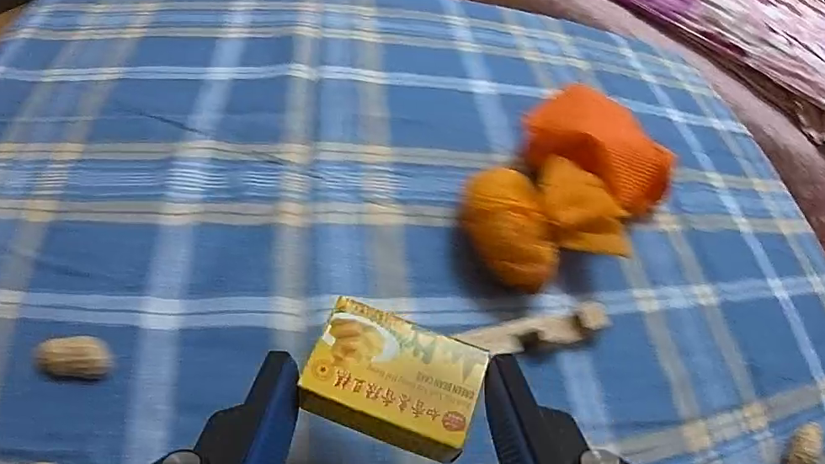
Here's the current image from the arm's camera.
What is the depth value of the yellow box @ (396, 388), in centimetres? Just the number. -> 11.3
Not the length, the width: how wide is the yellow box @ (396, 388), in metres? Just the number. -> 0.039
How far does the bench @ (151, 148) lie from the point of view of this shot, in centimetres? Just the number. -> 22.0
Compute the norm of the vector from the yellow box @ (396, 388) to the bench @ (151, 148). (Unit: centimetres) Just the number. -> 17.3
